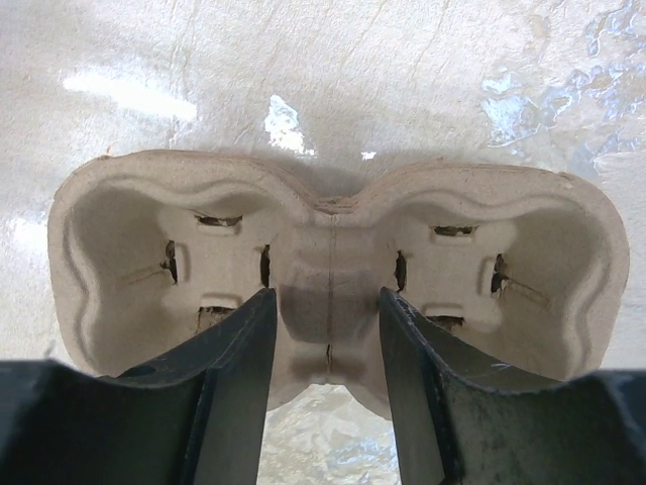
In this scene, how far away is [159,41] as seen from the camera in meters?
0.186

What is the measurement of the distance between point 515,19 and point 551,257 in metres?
0.113

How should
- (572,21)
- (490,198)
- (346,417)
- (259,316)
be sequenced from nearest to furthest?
(259,316) → (490,198) → (572,21) → (346,417)

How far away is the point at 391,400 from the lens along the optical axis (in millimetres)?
117

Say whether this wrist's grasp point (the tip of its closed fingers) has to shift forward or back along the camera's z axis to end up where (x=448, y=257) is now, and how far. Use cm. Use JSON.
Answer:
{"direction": "forward", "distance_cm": 3.5}

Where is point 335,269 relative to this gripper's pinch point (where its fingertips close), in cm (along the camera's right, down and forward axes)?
(0.3, -1.0, -0.4)

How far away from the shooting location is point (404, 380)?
9.6cm

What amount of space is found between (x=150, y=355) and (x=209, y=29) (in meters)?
0.153

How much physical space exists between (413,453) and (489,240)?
0.119m

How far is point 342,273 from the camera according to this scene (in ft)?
0.478

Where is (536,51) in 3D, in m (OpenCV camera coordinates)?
(0.098, -0.094, 0.187)

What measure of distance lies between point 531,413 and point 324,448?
231mm

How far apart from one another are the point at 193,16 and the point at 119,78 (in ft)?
0.152

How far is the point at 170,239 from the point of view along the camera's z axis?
0.181 metres

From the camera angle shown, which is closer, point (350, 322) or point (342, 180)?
point (350, 322)

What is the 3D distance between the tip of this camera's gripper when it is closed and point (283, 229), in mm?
33

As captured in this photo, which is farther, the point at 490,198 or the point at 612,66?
the point at 612,66

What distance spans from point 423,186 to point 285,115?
9.0 centimetres

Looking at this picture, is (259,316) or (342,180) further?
(342,180)

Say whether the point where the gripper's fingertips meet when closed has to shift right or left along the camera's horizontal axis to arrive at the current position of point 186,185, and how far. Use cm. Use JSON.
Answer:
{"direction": "left", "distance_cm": 5.0}

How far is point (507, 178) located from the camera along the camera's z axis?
13.6 centimetres

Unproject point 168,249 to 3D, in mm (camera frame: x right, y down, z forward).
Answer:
(-75, 0, 183)

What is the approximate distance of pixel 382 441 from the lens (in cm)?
24.4

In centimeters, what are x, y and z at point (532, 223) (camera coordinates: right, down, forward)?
(8.2, -1.0, 16.0)

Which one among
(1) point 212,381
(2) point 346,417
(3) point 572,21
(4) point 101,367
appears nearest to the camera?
(1) point 212,381

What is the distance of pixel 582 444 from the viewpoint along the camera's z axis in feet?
0.113

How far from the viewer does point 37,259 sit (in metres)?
0.214
